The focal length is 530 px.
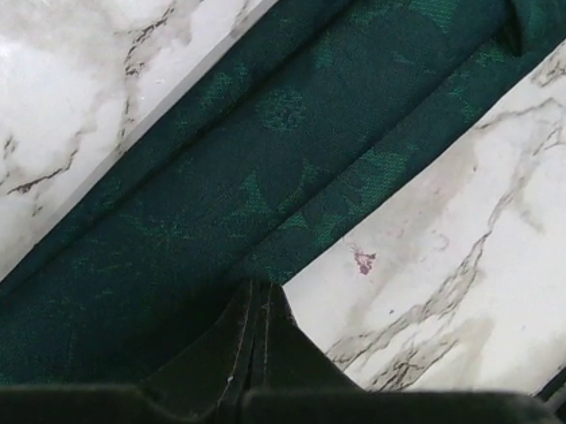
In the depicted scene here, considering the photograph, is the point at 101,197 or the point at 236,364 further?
the point at 101,197

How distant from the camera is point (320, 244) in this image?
15.2 cm

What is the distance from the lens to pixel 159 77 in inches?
5.08

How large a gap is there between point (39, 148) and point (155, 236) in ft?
0.111

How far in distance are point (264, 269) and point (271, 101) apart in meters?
0.047

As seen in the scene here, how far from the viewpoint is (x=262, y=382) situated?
8.0 centimetres

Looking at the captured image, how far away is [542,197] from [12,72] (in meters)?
0.168

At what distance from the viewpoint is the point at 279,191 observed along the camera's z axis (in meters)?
0.138

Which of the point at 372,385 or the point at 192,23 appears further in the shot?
the point at 372,385

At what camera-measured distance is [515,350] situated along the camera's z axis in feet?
0.662

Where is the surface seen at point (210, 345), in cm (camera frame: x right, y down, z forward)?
(-1.3, 2.5, 9.7)

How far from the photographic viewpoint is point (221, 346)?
9.6cm

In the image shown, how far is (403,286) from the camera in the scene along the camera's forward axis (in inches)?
6.83

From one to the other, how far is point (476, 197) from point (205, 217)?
9.3 centimetres

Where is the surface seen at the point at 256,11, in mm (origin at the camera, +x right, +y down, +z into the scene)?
(-7, -50, 133)

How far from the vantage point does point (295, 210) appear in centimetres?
14.4

